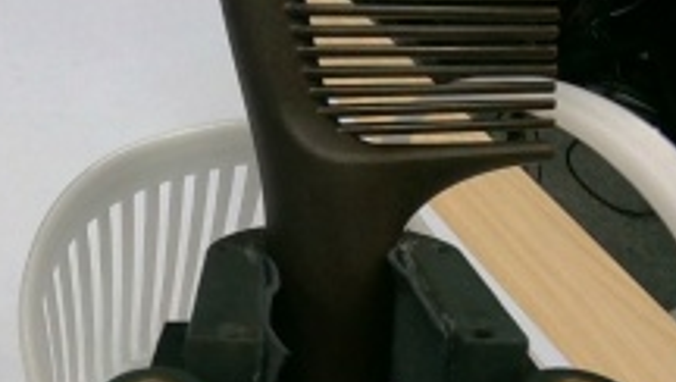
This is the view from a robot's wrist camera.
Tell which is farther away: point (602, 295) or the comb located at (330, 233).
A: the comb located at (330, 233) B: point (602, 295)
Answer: B: point (602, 295)
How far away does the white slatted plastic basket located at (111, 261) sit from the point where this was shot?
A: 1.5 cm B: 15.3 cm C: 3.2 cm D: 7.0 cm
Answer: B: 15.3 cm
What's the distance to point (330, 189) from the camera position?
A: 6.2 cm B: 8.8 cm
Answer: B: 8.8 cm
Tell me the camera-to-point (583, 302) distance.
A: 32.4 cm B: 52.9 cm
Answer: A: 32.4 cm
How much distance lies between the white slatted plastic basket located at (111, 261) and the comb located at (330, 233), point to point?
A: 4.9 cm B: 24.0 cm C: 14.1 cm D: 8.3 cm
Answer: D: 8.3 cm
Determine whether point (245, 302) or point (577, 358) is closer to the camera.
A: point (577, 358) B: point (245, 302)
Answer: B: point (245, 302)
